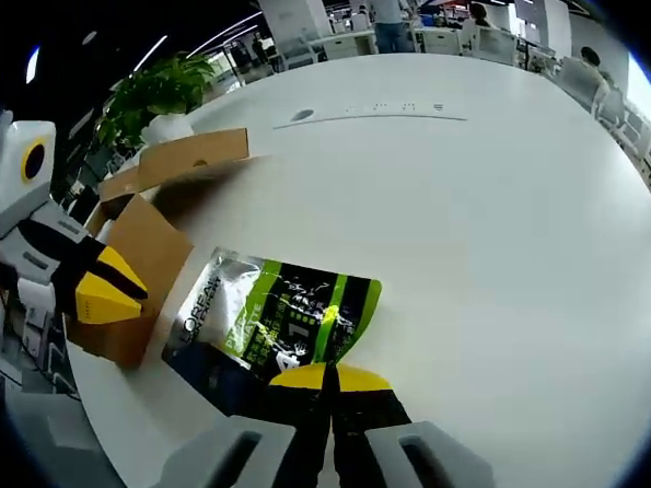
**Question:** I want to know how far the spot at pixel (x=256, y=178) is from the spot at pixel (x=357, y=101). (in centimeters) Tell me briefly.
**Answer:** About 21.8 cm.

**Question:** Would you say the spot at pixel (x=263, y=336) lies more than 30 cm from where the camera is? Yes or no?
**Answer:** No.

**Question:** Roughly how far is the spot at pixel (x=263, y=336) from the spot at pixel (x=306, y=244) in the actual scene, in centimeters? Tell me briefly.
**Answer:** approx 7.6 cm

**Question:** The spot at pixel (x=252, y=189) closer than 10 cm to the lens? Yes or no?
**Answer:** No.

**Question:** What is the depth value of the spot at pixel (x=256, y=178), in centimeters? Answer in a sentence.
**Answer:** It's 25.9 cm away.

**Question:** Please compute the straight-line distance between the spot at pixel (x=252, y=189) and the spot at pixel (x=270, y=92). (in centimeters) Tell me briefly.
**Answer:** About 48.8 cm.

